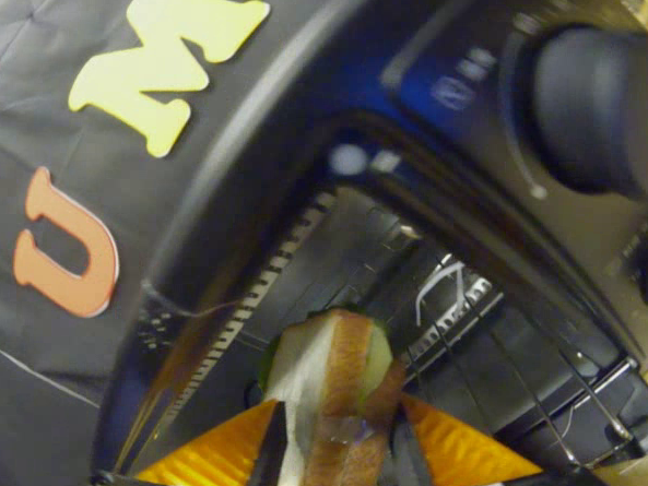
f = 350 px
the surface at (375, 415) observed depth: 10.3 centimetres
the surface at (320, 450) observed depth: 9.5 centimetres
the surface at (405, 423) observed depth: 10.0 centimetres
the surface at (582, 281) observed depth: 6.2 centimetres
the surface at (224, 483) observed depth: 6.9 centimetres
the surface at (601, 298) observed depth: 6.4 centimetres
